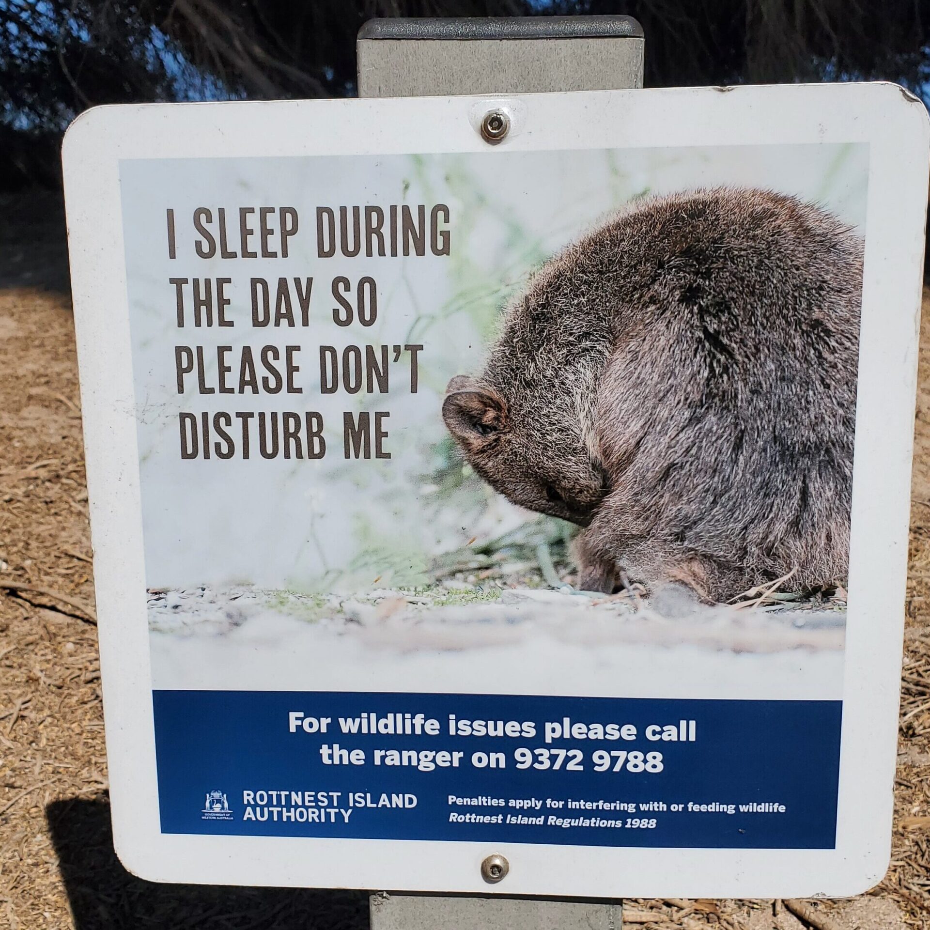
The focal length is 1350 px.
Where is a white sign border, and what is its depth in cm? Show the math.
Position in the image: (527, 133)
Edges: (87, 449), (906, 486)
Size in pixels = sqrt((906 - 87)^2 + (486 - 449)^2) = 820 px
Physical size: about 29.0 cm
Distance = focal length * physical size / size in pixels = 1350 * 29.0 / 820 = 47.7 cm
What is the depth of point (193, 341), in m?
0.479
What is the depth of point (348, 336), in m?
0.474
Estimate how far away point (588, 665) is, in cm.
48.4
